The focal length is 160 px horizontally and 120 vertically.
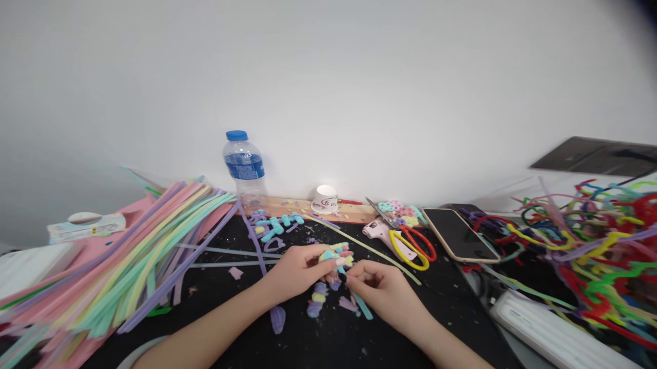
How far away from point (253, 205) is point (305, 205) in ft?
0.419

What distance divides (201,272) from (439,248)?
0.448 meters

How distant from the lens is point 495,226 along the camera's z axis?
14.12 inches

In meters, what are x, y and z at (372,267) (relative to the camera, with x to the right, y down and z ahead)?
(0.061, 0.151, 0.222)

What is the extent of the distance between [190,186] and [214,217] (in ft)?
0.361

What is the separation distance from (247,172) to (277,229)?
161 millimetres

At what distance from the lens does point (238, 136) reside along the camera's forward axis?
27.1 centimetres

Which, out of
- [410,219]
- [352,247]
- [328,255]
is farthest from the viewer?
[410,219]

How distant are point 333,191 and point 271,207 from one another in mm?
168

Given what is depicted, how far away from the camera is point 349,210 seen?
421mm

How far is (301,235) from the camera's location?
1.103 ft

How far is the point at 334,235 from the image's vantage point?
0.345 meters

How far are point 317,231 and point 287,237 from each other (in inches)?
2.54

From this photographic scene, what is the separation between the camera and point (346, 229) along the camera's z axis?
14.22 inches

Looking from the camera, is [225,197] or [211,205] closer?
[211,205]

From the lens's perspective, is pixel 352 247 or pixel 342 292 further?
pixel 352 247

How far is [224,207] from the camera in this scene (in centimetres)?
38.4

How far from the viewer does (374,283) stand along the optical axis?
0.766ft

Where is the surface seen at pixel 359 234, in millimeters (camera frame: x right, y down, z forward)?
(68, 146, 353)

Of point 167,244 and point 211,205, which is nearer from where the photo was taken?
point 167,244

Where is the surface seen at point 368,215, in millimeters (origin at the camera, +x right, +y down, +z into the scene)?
(102, 106, 415)

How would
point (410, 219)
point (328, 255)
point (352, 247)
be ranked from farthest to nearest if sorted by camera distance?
point (410, 219)
point (352, 247)
point (328, 255)

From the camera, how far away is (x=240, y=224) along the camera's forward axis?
13.75 inches
